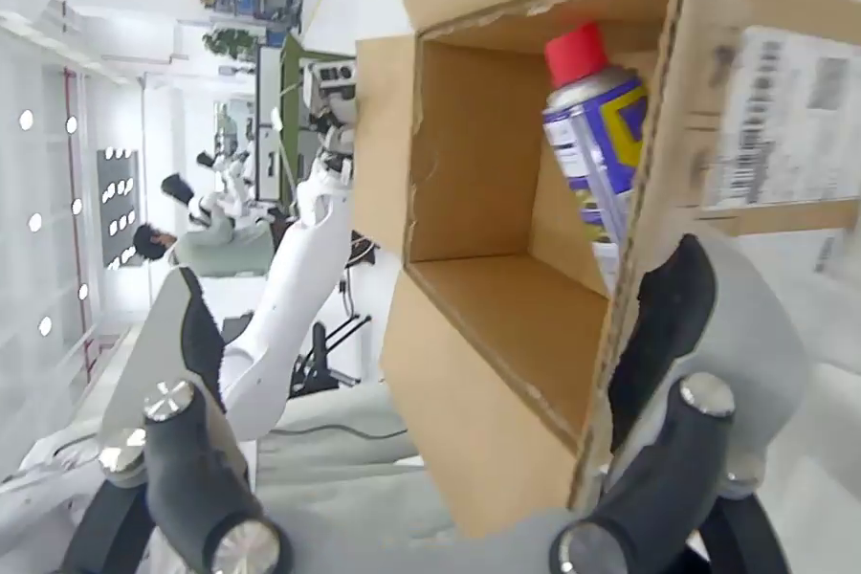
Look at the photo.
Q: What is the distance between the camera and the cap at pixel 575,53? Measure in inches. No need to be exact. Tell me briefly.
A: Estimated at 11 inches.
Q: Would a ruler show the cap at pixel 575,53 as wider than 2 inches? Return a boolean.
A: False
